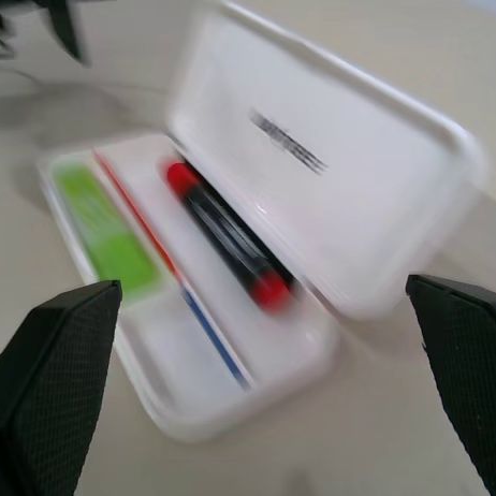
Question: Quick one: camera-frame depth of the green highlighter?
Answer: ~222 mm

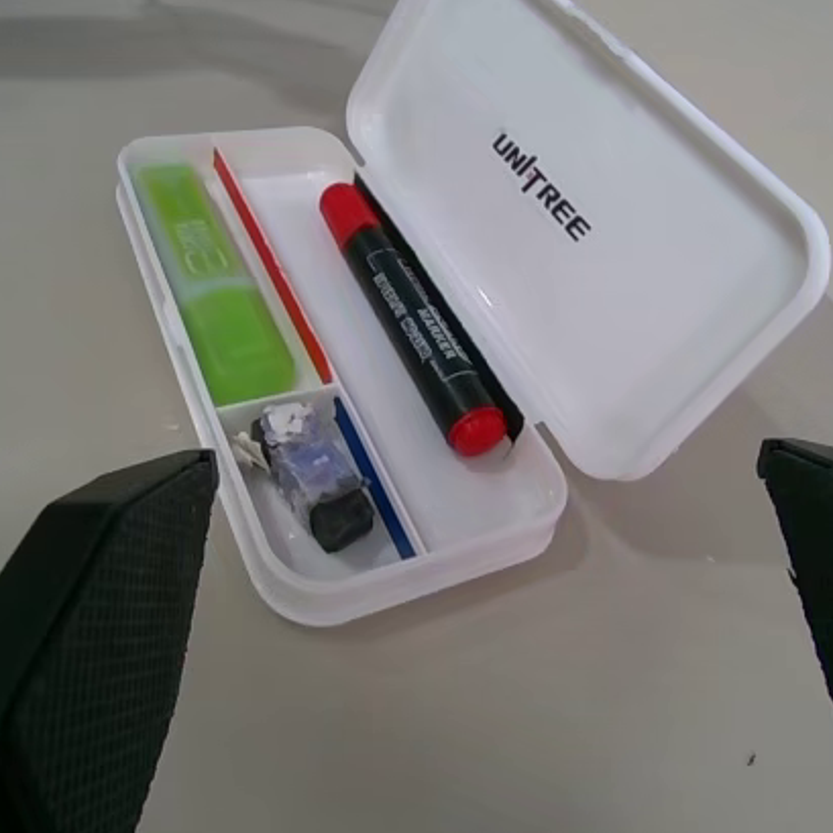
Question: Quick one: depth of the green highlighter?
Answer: ~234 mm

